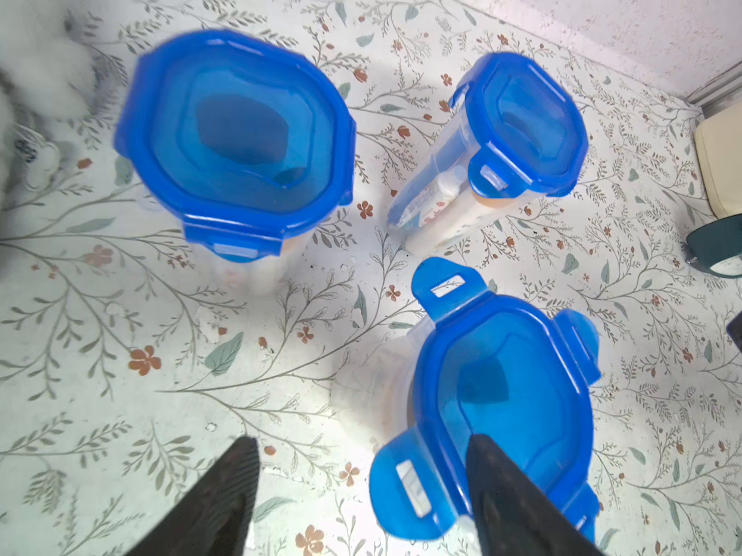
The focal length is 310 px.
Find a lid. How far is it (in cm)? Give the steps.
Location: (205, 97)
Edges: (166, 42), (311, 227)
Span in the image = sqrt((311 - 166)^2 + (227 - 42)^2) = 235 px
Actual span: about 8.6 cm
Distance from the camera = focal length * actual span / span in the image = 310 * 8.6 / 235 = 11.3 cm
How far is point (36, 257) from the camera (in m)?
0.205
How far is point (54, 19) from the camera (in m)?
0.197
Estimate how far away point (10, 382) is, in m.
0.186
